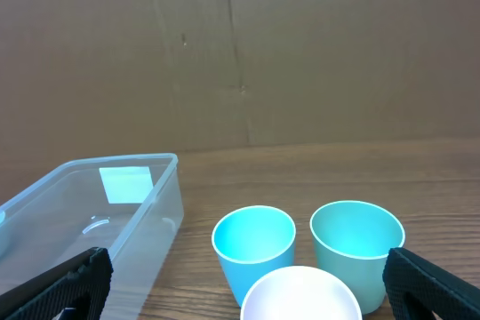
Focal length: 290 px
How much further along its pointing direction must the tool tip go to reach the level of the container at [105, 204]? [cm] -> 31.2 centimeters.
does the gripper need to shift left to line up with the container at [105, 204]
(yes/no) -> Yes.
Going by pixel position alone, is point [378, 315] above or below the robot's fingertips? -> Below.
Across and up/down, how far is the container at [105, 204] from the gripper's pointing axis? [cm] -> 22.2 centimeters left, 18.3 centimeters down.
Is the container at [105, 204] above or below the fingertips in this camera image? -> Above.
